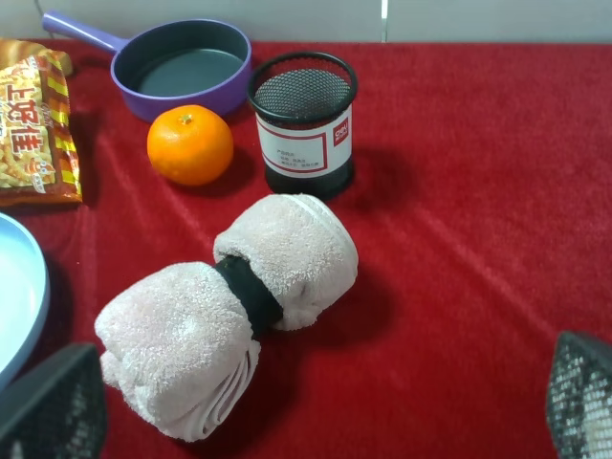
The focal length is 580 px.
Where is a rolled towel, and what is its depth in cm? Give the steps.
Pixel: (229, 316)
Endpoints: (127, 402), (321, 202)
Size in the image = √((321 − 127)² + (402 − 202)²) = 279 px
True size ≈ 17.8 cm
Depth = focal length × true size / size in the image = 580 × 17.8 / 279 = 37.0 cm
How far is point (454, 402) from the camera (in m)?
0.381
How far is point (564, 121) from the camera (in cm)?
54.8
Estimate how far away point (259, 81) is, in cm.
47.9
